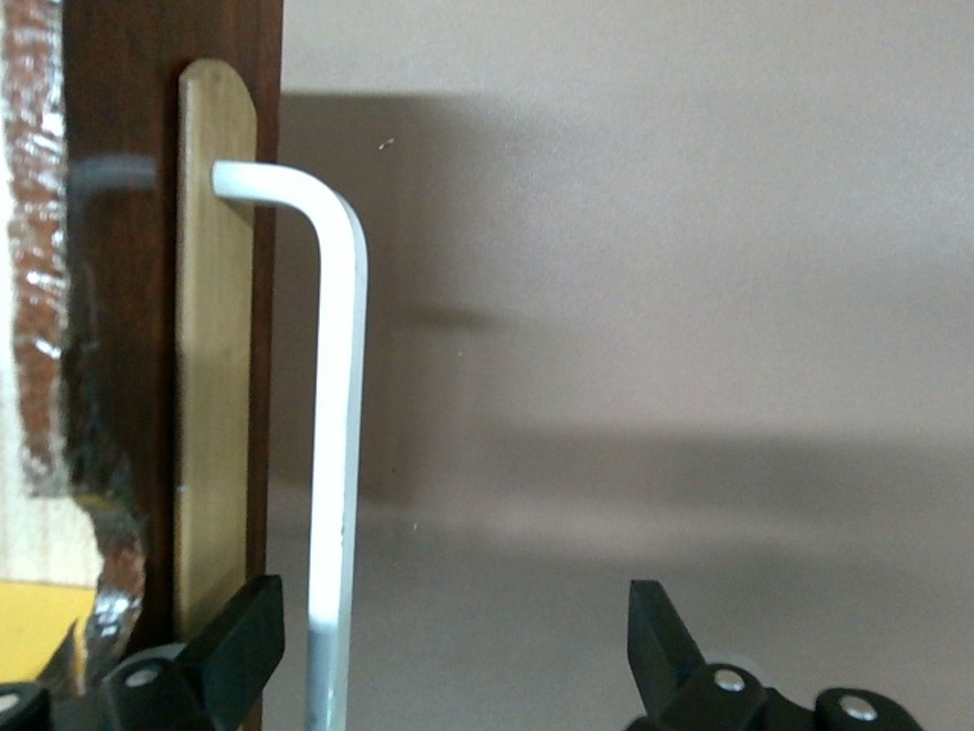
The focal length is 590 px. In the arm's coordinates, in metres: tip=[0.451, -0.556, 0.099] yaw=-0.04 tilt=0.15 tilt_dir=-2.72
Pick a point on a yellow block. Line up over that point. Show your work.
Yellow block: at (38, 612)
Going straight down, the gripper lands at: (500, 471)
Error right in the image ≈ -0.083 m
Error up in the image ≈ 0.017 m, ignoring height (the point only appears below the landing spot because of the viewpoint)
Image right, in the arm's axes = (cos(yaw), sin(yaw)) = (cos(-0.04), sin(-0.04)) = (0.999, -0.040)
Image up, in the arm's axes = (-sin(yaw), cos(yaw)) = (0.040, 0.999)
Move = error right × image right + error up × image up = -0.083 × (0.999, -0.040) + 0.017 × (0.040, 0.999) = (-0.082, 0.020) m
Target = tip + move = (0.451, -0.556) + (-0.082, 0.020) = (0.369, -0.536) m
Distance to move = √((-0.082)² + 0.020²) = 0.084 m
Lined up before moving (within 0.02 m)? 0.084 ≥ 0.02, so no
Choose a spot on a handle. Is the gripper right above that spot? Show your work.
Handle: at (238, 181)
Going straight down, the gripper lands at: (500, 471)
Error right in the image ≈ -0.039 m
Error up in the image ≈ 0.109 m
Image right, in the arm's axes = (cos(yaw), sin(yaw)) = (cos(-0.04), sin(-0.04)) = (0.999, -0.040)
Image up, in the arm's axes = (-sin(yaw), cos(yaw)) = (0.040, 0.999)
Move = error right × image right + error up × image up = -0.039 × (0.999, -0.040) + 0.109 × (0.040, 0.999) = (-0.035, 0.110) m
Target = tip + move = (0.451, -0.556) + (-0.035, 0.110) = (0.416, -0.446) m
Distance to move = √((-0.035)² + 0.110²) = 0.115 m
Lined up (within 0.02 m)? 0.115 ≥ 0.02, so no
